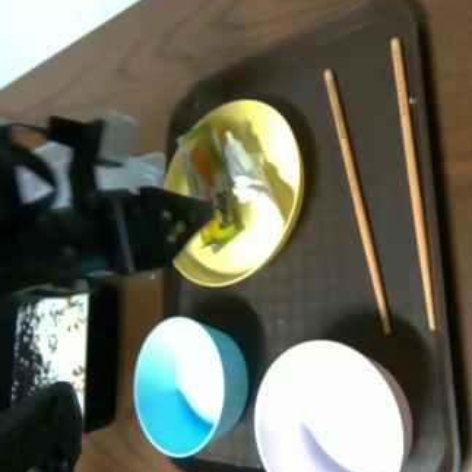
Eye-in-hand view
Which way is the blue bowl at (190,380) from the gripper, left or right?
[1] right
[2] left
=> 2
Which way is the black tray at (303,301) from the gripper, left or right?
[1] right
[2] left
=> 1
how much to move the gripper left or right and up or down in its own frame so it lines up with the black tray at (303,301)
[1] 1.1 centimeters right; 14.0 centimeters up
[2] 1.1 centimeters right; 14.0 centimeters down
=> 2
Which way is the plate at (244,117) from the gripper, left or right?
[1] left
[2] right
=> 1
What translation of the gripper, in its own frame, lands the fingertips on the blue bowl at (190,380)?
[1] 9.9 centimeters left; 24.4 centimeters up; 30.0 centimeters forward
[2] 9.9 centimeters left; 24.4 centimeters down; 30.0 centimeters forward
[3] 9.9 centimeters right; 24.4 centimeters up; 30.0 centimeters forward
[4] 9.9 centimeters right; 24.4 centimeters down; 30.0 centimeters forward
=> 2
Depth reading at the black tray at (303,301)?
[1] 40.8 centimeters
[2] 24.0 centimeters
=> 1
